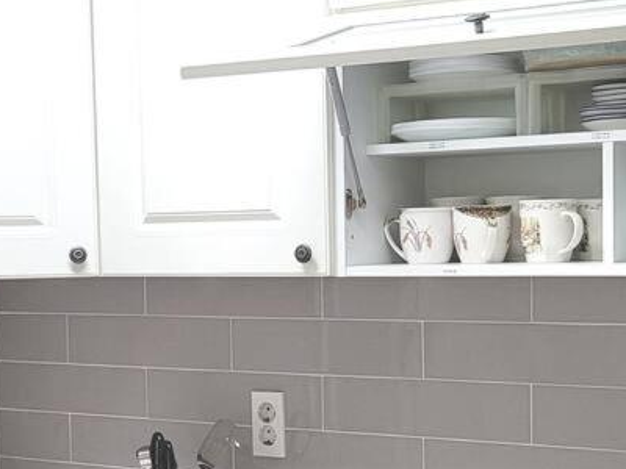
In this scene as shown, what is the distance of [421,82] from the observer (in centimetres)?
204

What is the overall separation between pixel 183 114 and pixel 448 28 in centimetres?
54

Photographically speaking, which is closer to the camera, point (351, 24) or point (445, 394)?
point (351, 24)

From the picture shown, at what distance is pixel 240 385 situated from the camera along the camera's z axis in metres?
2.43

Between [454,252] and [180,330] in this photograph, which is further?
[180,330]

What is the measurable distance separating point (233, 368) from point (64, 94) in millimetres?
609

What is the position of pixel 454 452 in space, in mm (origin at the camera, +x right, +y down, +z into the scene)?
(244, 376, 2220)

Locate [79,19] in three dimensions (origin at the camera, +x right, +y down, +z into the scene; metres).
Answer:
(-0.39, -0.35, 2.18)

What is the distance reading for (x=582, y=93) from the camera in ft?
6.74

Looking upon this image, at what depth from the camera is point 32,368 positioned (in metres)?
2.68

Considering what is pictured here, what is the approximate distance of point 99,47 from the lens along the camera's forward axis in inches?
85.7

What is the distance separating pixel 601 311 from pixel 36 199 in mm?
943

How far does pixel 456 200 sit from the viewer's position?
2.11 metres

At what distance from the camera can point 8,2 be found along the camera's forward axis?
2.16 meters

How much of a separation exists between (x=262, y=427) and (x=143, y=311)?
1.13 feet

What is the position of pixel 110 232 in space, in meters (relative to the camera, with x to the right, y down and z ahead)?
(-0.34, 0.00, 2.17)

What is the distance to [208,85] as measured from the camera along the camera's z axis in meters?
2.06

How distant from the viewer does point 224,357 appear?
96.5 inches

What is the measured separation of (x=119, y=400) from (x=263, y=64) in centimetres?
106

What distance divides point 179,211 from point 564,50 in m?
0.65
